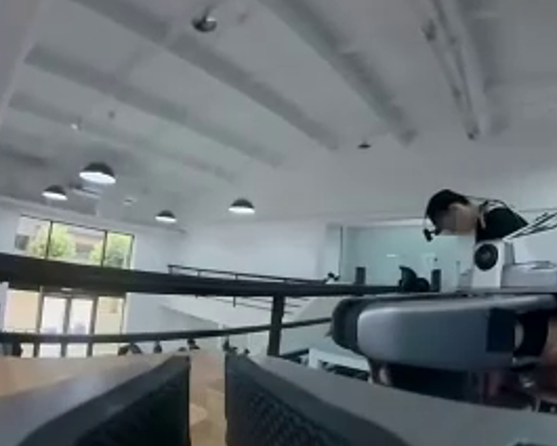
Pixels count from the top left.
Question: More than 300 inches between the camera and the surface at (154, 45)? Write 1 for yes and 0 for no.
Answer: 0

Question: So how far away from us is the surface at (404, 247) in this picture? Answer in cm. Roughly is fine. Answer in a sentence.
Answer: The distance from the camera to the surface at (404, 247) is 656 centimeters.

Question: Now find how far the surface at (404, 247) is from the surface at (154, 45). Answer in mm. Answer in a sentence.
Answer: Measured point to point, the surface at (154, 45) and the surface at (404, 247) are 5842 millimeters apart.

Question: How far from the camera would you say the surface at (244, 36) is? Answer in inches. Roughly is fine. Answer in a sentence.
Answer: The z-distance from the camera to the surface at (244, 36) is 138 inches.

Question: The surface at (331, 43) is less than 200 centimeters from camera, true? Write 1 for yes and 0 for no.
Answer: 0

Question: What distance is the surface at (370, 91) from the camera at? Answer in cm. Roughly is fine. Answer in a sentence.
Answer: From where the picture was taken, the surface at (370, 91) is about 436 centimeters away.

